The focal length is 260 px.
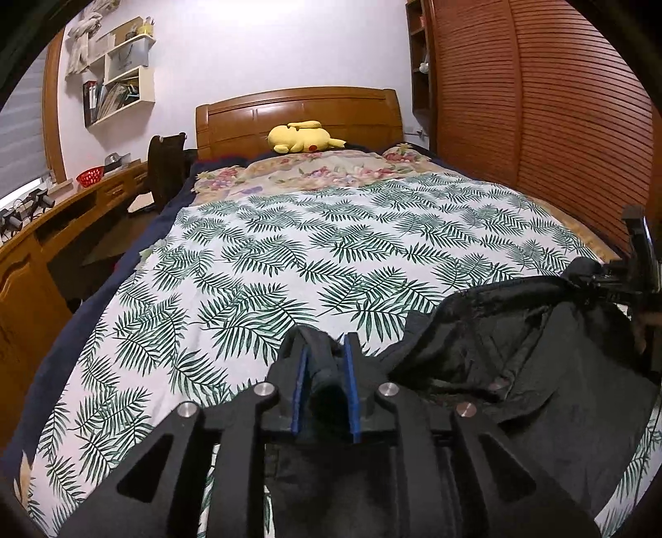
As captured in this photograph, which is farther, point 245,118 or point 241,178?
point 245,118

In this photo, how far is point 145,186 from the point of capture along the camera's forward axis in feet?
4.251

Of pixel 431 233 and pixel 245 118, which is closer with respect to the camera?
pixel 431 233

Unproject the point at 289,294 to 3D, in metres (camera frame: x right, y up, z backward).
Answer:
(-0.064, -0.031, -0.410)

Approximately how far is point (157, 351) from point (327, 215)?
21.12 inches

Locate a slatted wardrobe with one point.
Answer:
(538,103)

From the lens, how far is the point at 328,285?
42.7cm

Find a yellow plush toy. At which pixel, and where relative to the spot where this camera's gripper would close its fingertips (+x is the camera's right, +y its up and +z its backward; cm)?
[301,138], offset (-15.9, 85.7, -123.0)

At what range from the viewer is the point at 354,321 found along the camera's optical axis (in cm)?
35.3

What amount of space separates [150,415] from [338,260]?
0.415m

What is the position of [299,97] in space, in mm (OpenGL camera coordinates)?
(-199, 1222, -1419)

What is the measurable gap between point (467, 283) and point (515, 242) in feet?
0.840

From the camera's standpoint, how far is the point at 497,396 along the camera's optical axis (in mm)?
188

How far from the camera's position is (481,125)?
967mm

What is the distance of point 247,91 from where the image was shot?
136.5cm

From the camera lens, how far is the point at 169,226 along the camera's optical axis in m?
0.735

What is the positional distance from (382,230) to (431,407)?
559mm

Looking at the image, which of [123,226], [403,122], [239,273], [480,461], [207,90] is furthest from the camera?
[403,122]

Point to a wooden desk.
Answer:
(62, 215)

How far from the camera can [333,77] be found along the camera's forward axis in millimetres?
1419

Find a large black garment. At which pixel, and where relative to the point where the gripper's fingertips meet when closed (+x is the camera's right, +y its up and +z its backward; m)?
[516,355], offset (0.210, -0.054, -0.084)

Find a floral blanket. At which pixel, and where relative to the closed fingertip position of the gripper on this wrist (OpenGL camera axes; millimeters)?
(306, 169), offset (-116, 591, -1124)
